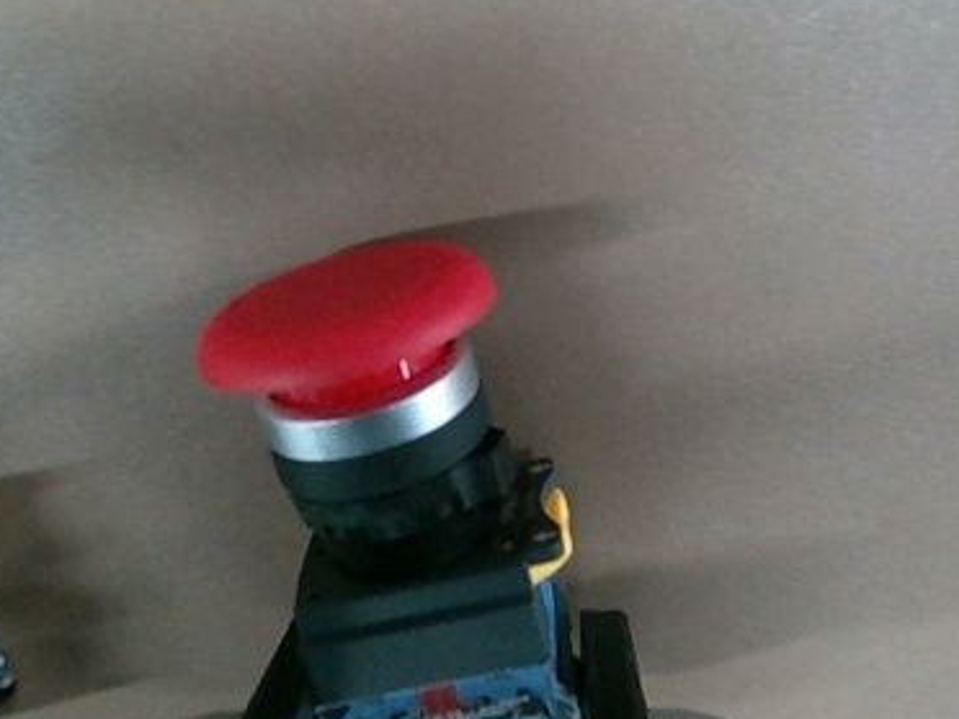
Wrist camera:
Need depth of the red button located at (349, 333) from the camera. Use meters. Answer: 0.124 meters
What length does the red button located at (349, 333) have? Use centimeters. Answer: 3.8 centimeters
